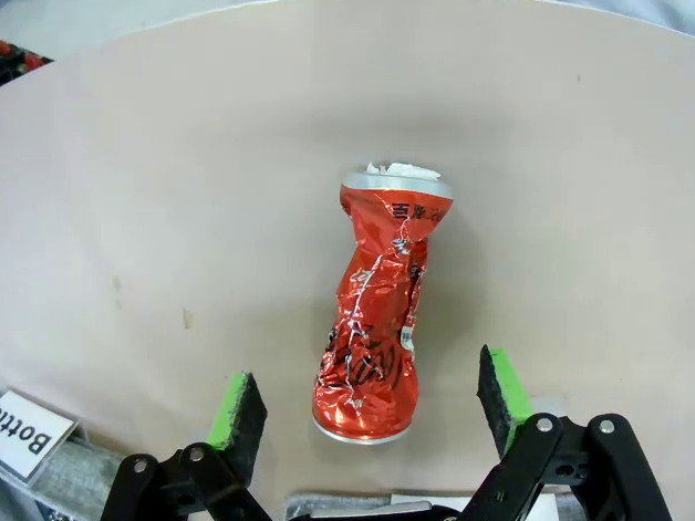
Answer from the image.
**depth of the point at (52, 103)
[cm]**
Approximately 22.7 cm.

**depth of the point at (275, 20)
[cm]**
Around 19.6 cm.

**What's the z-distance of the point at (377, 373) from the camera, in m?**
Depth: 0.173 m.

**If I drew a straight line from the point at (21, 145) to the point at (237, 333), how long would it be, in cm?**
About 24.1 cm.

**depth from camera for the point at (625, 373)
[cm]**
Maybe 19.3 cm.

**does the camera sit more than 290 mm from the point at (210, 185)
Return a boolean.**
False

